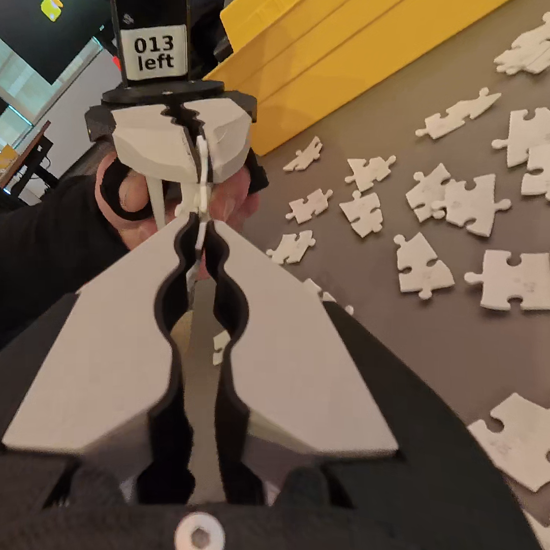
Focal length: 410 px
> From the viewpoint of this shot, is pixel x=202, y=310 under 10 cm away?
nope
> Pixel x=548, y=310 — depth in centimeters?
19.1 cm
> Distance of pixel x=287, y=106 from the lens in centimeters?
38.5 cm
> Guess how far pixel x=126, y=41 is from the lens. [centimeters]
22.7 cm
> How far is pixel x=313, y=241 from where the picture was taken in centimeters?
29.6 cm
